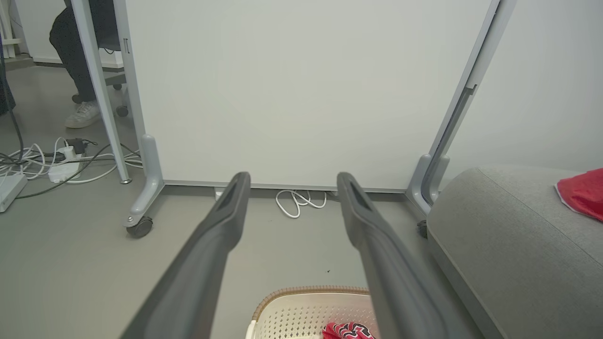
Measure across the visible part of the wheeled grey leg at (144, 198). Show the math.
True span ≈ 27.6 cm
Endpoints: (136, 237), (156, 145)
Span in pixels = √((156 - 136)² + (237 - 145)²) = 94 px
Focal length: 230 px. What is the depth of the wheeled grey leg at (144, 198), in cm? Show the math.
Depth = focal length × true span / span in pixels = 230 × 27.6 / 94 = 67.5 cm
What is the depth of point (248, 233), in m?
0.711
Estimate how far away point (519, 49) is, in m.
0.663
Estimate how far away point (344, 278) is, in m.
0.617
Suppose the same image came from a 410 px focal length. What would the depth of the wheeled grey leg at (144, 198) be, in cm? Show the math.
Depth = focal length × true span / span in pixels = 410 × 27.6 / 94 = 120.4 cm
